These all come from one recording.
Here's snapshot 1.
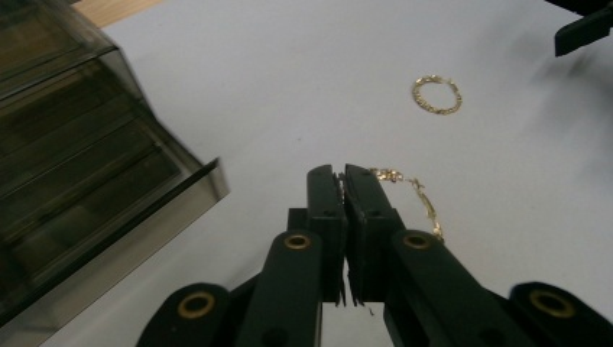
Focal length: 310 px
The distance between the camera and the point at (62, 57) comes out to 132 millimetres.
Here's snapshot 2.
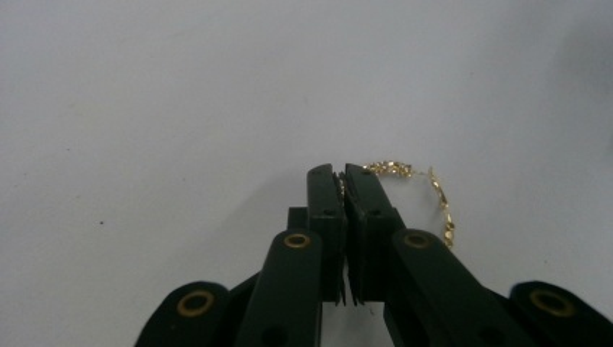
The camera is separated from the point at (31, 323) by 96 millimetres.
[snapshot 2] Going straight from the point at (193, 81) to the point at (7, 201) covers 82 millimetres.
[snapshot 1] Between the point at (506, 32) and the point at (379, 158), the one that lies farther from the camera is the point at (506, 32).
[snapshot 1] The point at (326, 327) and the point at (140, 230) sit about 119 millimetres from each other.
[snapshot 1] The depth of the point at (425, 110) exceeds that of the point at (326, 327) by 89 millimetres.
